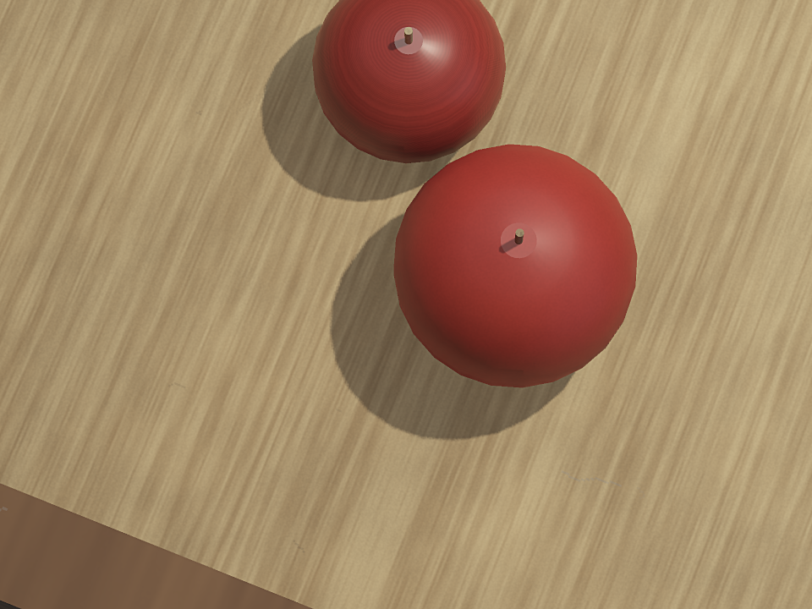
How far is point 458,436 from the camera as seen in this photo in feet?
2.96

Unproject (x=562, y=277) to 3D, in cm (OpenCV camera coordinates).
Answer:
(4.7, -0.8, 84.2)

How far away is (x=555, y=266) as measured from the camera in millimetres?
842

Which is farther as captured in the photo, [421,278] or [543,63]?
[543,63]

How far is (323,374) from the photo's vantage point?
2.969 ft

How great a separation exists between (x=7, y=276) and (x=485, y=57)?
0.564ft

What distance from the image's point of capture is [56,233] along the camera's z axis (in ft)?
3.00

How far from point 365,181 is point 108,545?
0.41 meters

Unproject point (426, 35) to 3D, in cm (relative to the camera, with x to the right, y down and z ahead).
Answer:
(0.6, -8.3, 86.9)

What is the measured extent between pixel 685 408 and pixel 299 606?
1.306 ft

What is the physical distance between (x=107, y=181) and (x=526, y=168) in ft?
0.49

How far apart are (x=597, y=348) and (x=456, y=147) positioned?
0.264 ft

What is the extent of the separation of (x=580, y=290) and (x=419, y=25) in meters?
0.10

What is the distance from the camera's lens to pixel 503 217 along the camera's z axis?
844 millimetres

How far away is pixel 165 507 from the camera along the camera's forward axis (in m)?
0.90

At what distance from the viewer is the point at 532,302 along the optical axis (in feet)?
2.76

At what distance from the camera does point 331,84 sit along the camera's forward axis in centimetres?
87.9

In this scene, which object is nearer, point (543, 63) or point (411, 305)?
point (411, 305)

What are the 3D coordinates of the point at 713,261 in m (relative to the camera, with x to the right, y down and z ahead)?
(0.100, -0.014, 0.912)

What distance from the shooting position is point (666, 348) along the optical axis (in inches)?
35.67
